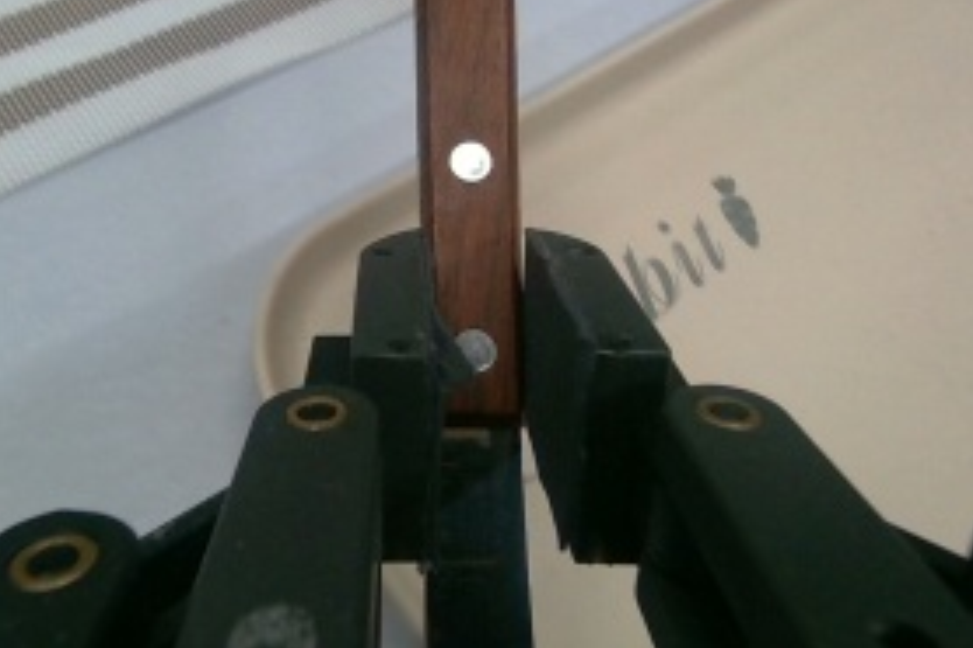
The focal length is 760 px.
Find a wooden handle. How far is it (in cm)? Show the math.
Location: (467, 120)
Opposite edges: (423, 148), (514, 145)
Size in the image = sqrt((514 - 423)^2 + (148 - 145)^2) = 91 px
True size: about 1.2 cm
Depth = focal length * true size / size in the image = 760 * 1.2 / 91 = 10.0 cm
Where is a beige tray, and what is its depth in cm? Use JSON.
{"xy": [901, 85], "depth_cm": 21.6}
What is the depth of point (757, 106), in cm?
20.6
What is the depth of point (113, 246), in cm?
16.7
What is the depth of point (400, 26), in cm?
20.6
